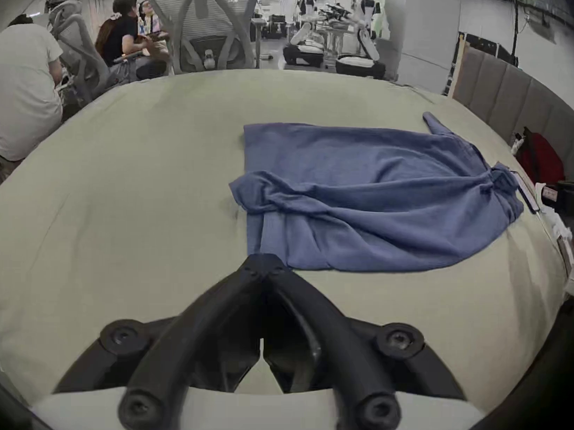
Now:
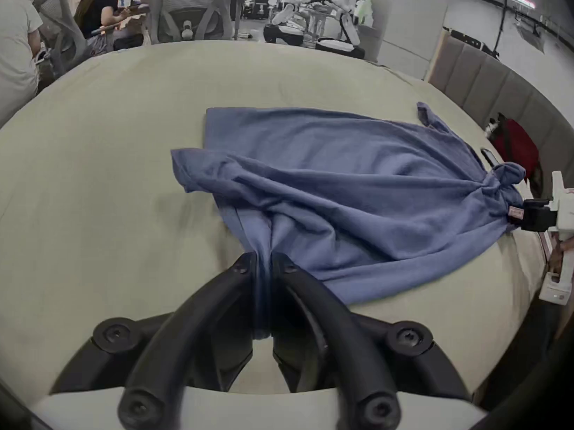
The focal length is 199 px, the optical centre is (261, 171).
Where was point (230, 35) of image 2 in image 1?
[252, 59]
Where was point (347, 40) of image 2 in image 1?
[367, 55]
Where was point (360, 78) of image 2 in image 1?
[388, 107]
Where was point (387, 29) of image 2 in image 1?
[404, 41]
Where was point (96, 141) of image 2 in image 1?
[124, 196]
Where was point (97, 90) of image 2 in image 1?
[121, 129]
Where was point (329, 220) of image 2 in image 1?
moved
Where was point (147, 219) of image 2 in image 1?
[187, 294]
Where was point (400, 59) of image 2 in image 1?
[420, 71]
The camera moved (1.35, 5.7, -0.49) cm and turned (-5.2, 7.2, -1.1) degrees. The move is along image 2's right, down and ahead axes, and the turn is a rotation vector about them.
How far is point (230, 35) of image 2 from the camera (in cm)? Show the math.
In image 1: (252, 59)
Lens distortion: too large to triangulate
Depth by eye ≈ 94.6 cm
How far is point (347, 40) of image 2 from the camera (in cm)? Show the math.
In image 1: (367, 55)
Lens distortion: too large to triangulate
Depth by eye ≈ 231.4 cm
